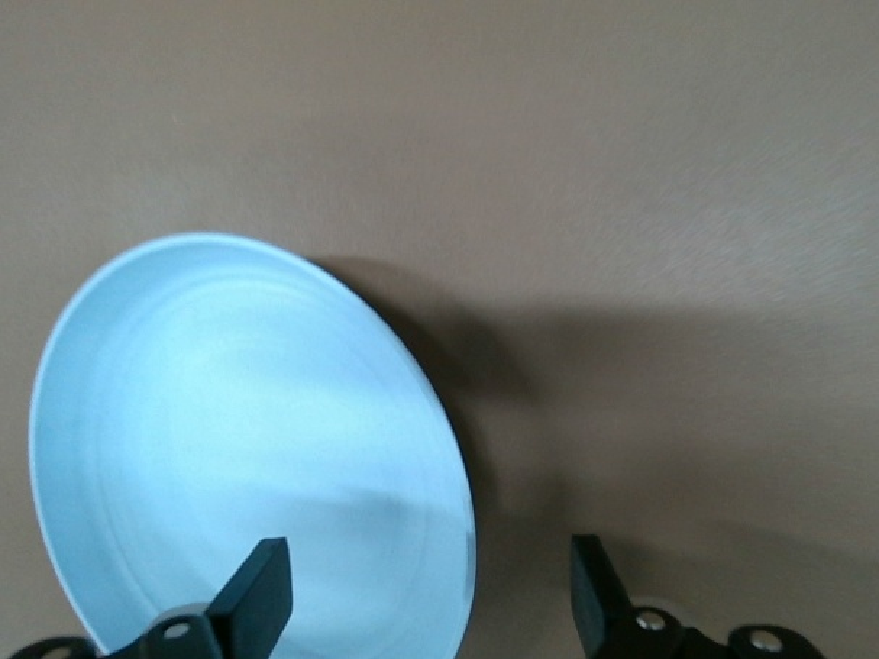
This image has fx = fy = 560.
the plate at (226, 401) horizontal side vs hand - Left.
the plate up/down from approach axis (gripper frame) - Up 0.03 m.
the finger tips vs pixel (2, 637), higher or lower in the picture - Higher.
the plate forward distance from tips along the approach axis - 0.08 m.
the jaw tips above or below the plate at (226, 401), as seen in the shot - Below.
